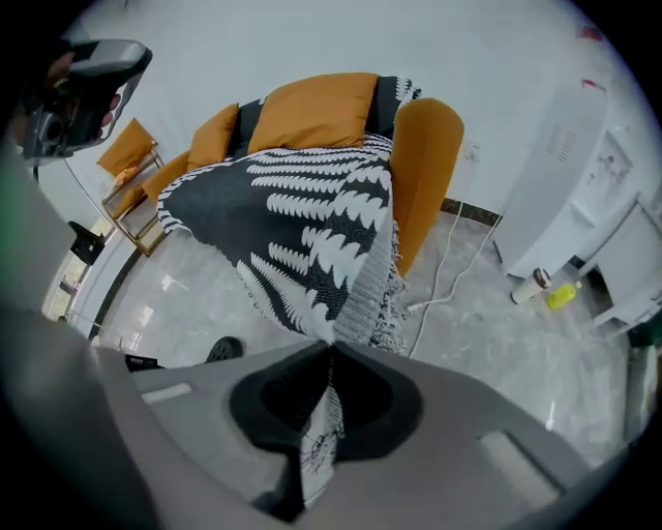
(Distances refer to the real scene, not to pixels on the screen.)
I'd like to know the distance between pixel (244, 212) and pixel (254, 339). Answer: 43.4cm.
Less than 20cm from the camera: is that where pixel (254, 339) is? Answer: No.
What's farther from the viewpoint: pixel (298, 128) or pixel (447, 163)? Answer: Pixel (298, 128).
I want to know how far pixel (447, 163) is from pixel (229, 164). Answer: 89.1cm.
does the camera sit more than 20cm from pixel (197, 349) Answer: Yes.
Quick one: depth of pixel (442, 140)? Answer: 13.0cm.
